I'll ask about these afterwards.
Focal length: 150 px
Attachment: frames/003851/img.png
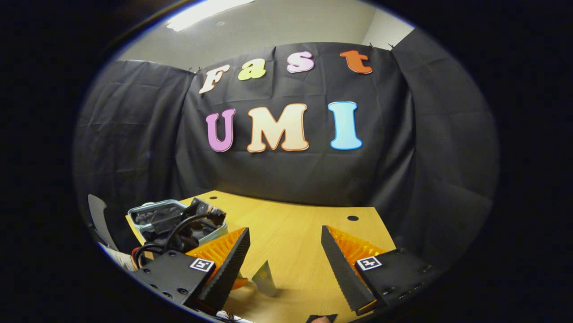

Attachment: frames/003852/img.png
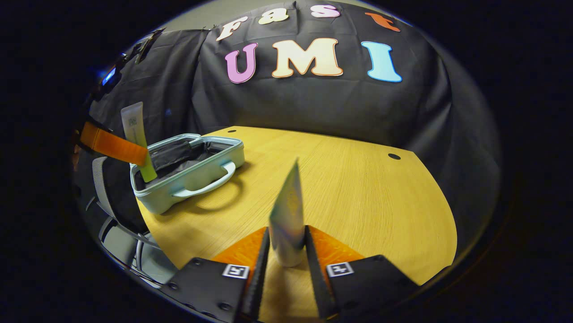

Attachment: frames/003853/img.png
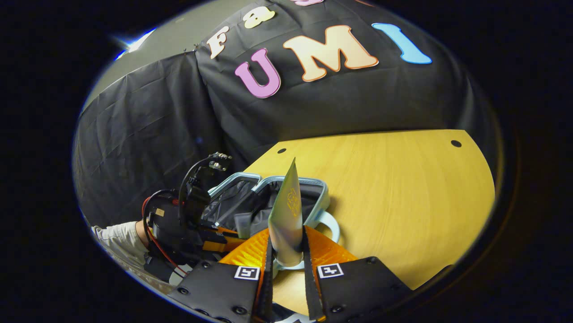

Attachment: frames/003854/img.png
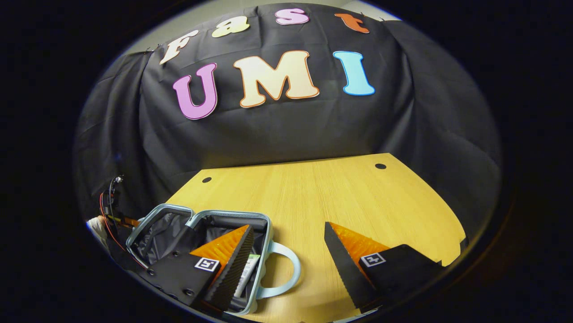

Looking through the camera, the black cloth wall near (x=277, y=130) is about 25 in away.
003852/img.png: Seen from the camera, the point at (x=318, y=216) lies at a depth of 10 in.
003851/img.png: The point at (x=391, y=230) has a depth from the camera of 26 in.
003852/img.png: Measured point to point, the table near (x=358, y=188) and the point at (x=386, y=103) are 20 in apart.
